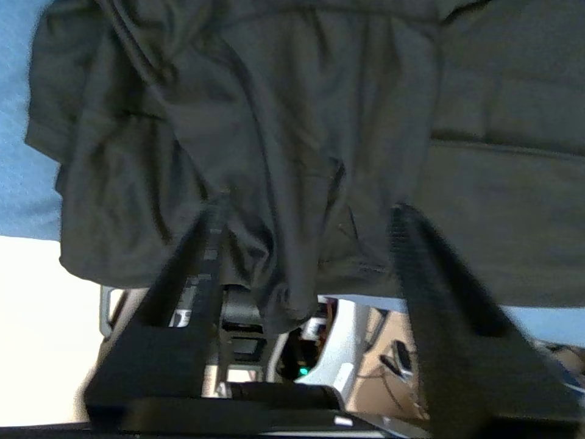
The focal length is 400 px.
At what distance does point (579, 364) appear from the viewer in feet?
3.614

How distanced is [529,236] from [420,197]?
0.110 m

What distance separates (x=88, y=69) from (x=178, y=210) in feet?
0.316

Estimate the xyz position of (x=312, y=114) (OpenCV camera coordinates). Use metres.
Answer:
(0.012, -0.063, 0.239)

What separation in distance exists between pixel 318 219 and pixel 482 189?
0.127 meters

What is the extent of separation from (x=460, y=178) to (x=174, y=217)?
203 mm

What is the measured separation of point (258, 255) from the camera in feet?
0.960

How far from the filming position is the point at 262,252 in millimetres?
288

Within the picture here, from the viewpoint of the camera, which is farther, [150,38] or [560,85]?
[560,85]

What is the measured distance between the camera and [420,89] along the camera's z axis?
0.251 metres

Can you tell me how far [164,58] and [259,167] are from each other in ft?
0.273

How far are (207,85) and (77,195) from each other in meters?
0.103

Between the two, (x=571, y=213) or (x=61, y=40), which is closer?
(x=61, y=40)

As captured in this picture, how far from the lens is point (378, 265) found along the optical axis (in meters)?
0.313

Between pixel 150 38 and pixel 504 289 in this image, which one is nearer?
pixel 150 38

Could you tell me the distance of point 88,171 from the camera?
0.747ft

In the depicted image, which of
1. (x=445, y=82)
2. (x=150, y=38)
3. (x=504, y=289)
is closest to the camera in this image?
(x=150, y=38)

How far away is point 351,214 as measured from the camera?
0.289 metres

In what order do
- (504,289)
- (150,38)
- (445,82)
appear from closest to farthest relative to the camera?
(150,38)
(445,82)
(504,289)

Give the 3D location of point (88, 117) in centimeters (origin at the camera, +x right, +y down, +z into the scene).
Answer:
(-11.2, -5.6, 21.2)

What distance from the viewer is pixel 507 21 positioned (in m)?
0.249

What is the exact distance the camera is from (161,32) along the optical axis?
0.200 meters

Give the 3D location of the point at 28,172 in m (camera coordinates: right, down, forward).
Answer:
(-0.173, -0.031, 0.252)
